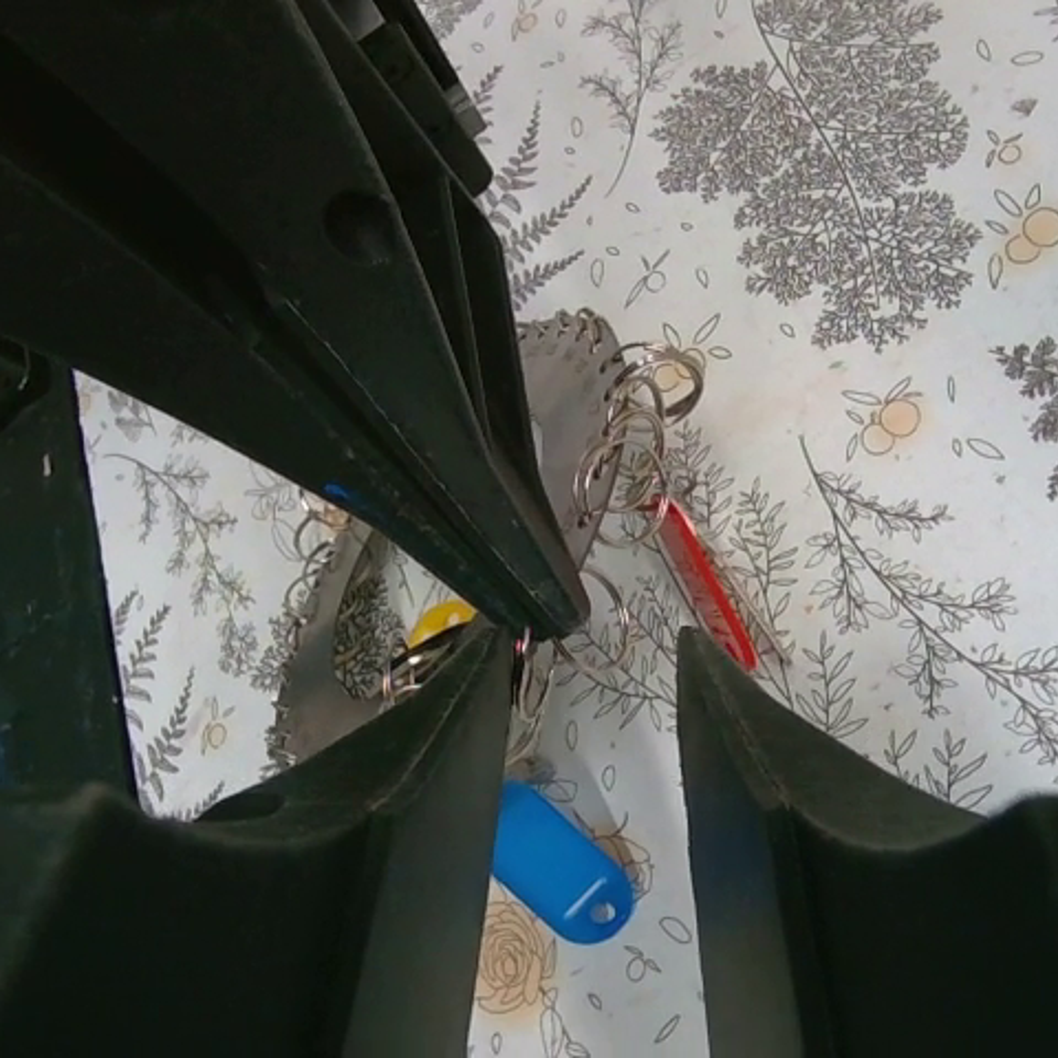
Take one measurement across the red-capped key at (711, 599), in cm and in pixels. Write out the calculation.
True size ≈ 4.8 cm
Endpoints: (664, 513), (749, 670)
Apparent size = √((749 − 664)² + (670 − 513)²) = 179 px
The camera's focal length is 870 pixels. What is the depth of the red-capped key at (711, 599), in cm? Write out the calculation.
Distance = focal length × true size / apparent size = 870 × 4.8 / 179 = 23.3 cm
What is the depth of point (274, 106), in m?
0.089
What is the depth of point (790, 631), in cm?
21.5
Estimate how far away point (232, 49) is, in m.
0.083
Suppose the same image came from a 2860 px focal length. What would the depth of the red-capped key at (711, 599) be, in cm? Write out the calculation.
Distance = focal length × true size / apparent size = 2860 × 4.8 / 179 = 76.7 cm
